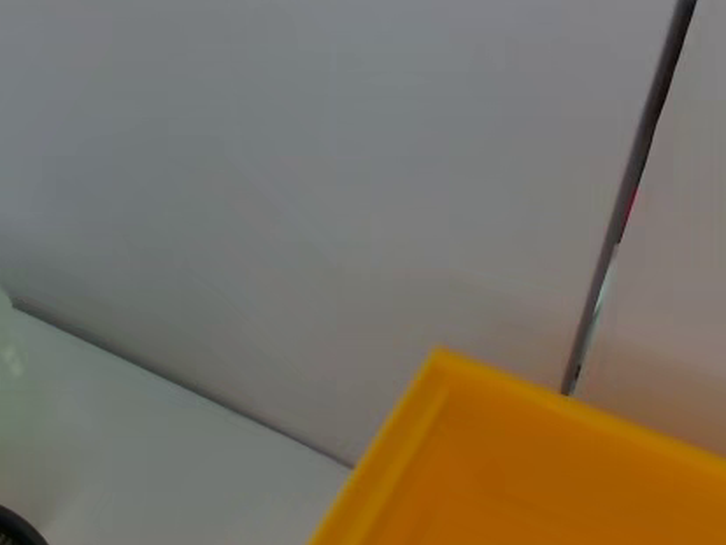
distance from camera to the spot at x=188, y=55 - 15.0 inches
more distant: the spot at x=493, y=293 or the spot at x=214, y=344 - the spot at x=214, y=344
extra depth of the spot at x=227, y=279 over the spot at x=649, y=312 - 3.5 inches
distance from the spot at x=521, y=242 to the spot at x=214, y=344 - 6.3 inches
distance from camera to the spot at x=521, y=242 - 13.9 inches
